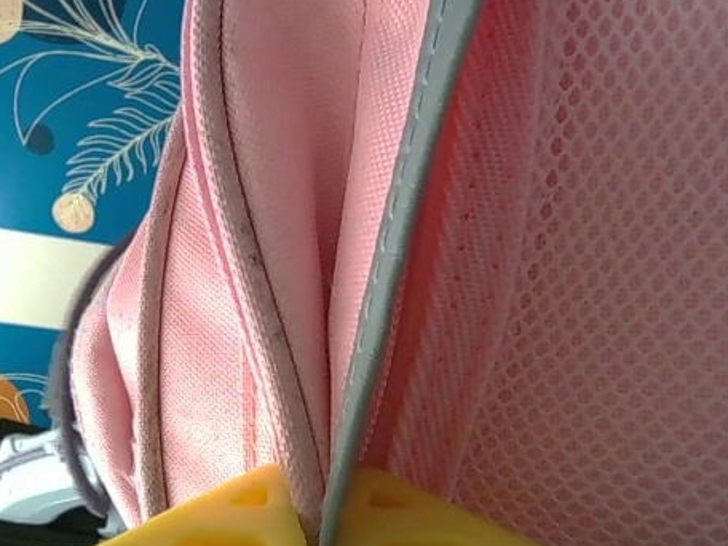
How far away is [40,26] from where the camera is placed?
2.185 feet

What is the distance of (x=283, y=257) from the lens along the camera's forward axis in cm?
9.3

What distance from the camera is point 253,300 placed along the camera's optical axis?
0.285 ft

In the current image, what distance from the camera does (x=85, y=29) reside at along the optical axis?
0.678 meters

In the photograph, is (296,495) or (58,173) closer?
(296,495)

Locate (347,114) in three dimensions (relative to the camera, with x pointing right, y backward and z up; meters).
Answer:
(-0.003, -0.110, 0.028)

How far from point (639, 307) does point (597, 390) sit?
0.054 ft

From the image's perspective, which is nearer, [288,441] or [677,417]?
[288,441]

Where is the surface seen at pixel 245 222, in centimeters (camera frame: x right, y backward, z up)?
(-1.7, -9.0, 0.7)

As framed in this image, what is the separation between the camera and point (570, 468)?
11.3 centimetres

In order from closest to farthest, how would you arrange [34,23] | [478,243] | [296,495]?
[296,495]
[478,243]
[34,23]

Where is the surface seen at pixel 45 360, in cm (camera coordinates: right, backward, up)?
(-41.5, -78.4, -11.3)

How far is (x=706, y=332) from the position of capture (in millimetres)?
114

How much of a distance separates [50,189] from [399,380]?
2.422 feet

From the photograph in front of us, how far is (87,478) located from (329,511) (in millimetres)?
361

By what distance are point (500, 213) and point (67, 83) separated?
2.341ft

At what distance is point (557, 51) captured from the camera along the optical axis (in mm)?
114

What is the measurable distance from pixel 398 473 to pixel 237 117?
0.199ft

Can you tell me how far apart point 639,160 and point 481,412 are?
0.173ft

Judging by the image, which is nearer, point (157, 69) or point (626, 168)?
point (626, 168)

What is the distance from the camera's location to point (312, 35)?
0.108 m

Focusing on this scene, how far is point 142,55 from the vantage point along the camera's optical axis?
2.302 feet

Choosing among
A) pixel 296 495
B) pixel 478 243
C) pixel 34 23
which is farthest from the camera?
pixel 34 23
